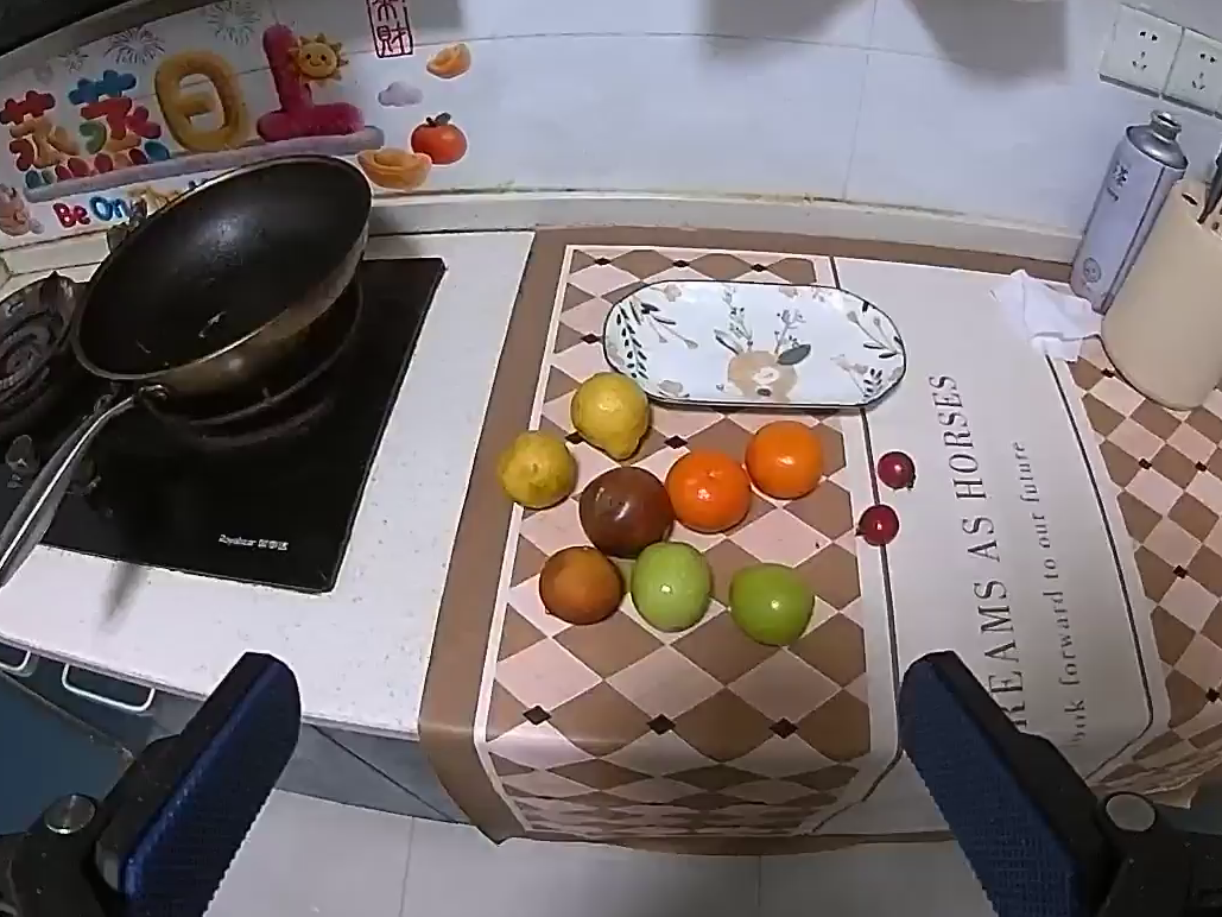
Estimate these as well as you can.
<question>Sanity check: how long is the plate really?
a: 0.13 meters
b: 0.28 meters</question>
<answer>b</answer>
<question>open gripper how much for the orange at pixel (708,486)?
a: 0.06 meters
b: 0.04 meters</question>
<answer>a</answer>
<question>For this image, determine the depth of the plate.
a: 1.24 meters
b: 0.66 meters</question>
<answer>b</answer>
